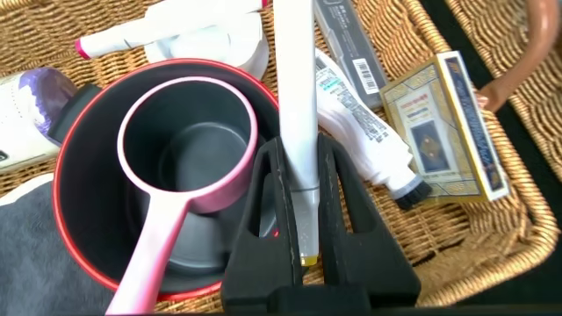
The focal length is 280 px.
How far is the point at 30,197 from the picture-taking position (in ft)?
0.603

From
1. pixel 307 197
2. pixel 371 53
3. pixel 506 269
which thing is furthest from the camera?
pixel 371 53

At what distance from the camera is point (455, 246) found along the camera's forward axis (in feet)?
0.701

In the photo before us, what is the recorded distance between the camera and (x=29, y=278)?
0.560ft

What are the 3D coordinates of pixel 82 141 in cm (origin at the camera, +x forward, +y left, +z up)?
(17.3, 11.9, 0.9)

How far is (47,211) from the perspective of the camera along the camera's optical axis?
0.182 m

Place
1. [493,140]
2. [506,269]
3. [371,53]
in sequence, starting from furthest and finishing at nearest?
[371,53], [493,140], [506,269]

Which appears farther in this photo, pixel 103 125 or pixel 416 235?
pixel 416 235

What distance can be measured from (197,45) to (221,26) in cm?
2.5

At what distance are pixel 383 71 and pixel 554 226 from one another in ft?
0.509

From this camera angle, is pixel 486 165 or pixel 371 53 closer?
pixel 486 165

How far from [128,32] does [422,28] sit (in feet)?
0.705

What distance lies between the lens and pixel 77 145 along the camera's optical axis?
17.1cm

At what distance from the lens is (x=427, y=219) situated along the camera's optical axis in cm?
22.4

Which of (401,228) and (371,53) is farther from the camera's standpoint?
(371,53)

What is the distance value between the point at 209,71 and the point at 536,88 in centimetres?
26.3

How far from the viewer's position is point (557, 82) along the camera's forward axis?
0.217 meters

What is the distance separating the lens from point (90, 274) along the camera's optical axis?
147 mm

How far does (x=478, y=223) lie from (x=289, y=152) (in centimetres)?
17.3

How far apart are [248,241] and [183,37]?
0.203m

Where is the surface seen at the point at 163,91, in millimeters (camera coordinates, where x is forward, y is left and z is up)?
(192, 76, 44)

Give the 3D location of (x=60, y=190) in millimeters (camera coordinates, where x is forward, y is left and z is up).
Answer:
(159, 121, -19)

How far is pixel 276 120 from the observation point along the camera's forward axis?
0.179 meters
